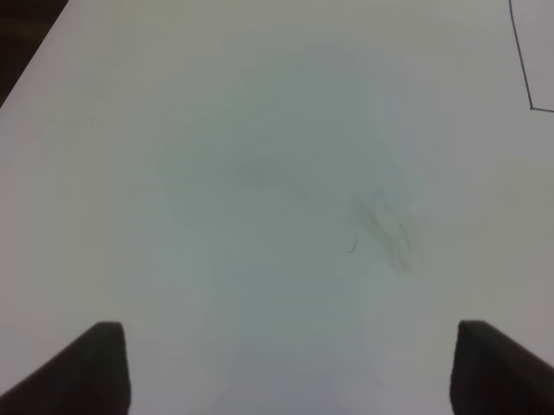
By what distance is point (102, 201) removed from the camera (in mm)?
419

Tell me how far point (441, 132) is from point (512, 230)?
0.353 ft

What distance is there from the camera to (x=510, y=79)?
0.509 m

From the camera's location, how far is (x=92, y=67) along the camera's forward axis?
503mm

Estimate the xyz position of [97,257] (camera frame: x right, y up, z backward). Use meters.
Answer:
(-0.132, -0.039, -0.392)

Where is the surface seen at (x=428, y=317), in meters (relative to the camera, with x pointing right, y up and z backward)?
(0.107, -0.080, -0.373)

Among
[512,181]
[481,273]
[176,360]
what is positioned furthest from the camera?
[512,181]

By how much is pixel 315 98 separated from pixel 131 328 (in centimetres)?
26.2

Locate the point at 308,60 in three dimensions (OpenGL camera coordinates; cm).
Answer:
(3.2, 14.2, -51.9)

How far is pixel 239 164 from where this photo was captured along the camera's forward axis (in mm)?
444

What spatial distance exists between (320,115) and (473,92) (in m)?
0.148

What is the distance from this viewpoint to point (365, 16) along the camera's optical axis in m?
0.560

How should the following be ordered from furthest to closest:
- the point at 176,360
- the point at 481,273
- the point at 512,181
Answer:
the point at 512,181 → the point at 481,273 → the point at 176,360

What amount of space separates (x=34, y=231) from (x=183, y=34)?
0.250 meters

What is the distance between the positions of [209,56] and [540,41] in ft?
1.104

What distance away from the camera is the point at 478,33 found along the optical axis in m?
0.549

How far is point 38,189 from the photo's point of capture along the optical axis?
1.389 ft

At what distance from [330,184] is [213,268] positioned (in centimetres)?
12.1

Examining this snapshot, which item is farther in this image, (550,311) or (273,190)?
(273,190)

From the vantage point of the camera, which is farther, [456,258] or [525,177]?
[525,177]

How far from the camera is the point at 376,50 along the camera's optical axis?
0.530m

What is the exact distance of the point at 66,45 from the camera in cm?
52.1

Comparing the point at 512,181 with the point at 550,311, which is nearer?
the point at 550,311
